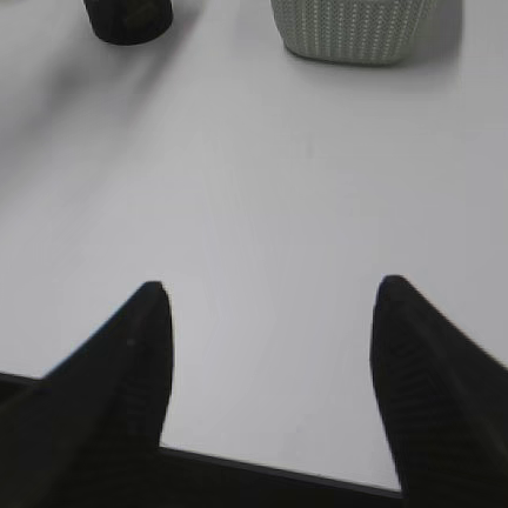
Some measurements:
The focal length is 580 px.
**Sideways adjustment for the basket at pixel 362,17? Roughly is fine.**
3 inches to the right.

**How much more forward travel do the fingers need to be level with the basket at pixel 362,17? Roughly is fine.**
15 inches.

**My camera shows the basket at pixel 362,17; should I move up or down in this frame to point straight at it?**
Up.

